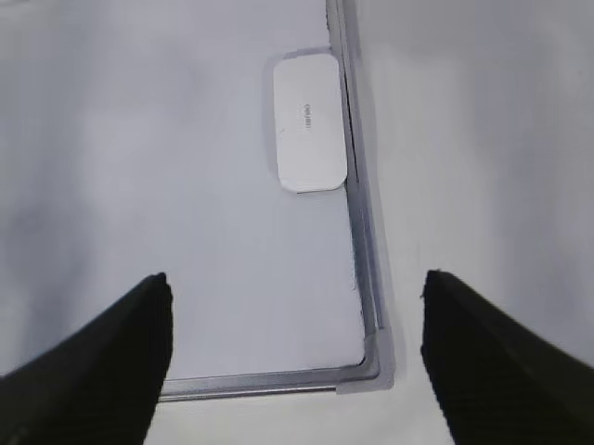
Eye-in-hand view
Query: Identify whichever of the point at 221,213 and the point at 474,332 lies farther from the camera.
Result: The point at 221,213.
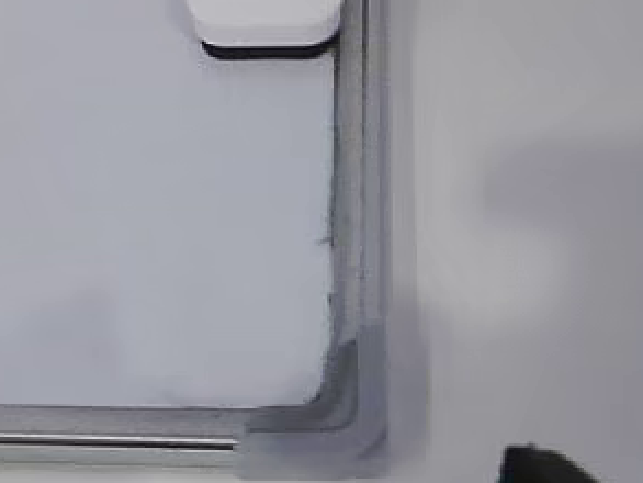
Query: Identify whichever of the point at 174,339 and the point at 246,38 lies farther from the camera.
Result: The point at 246,38.
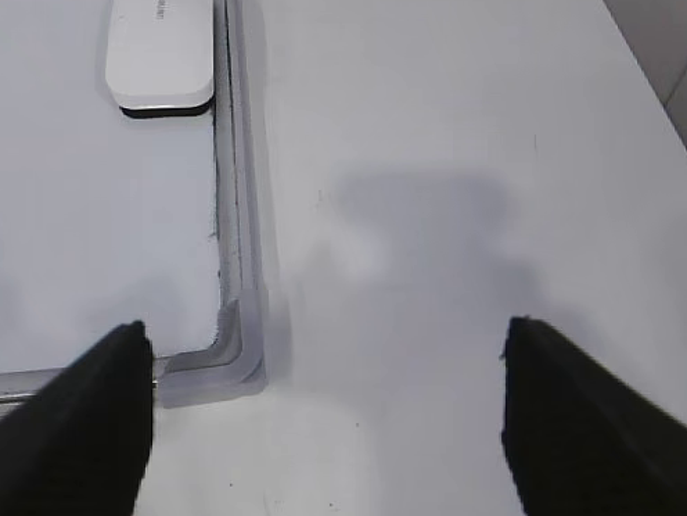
Query: Identify whichever of the point at 493,286 and the point at 450,3 lies farther from the camera.
Result: The point at 450,3.
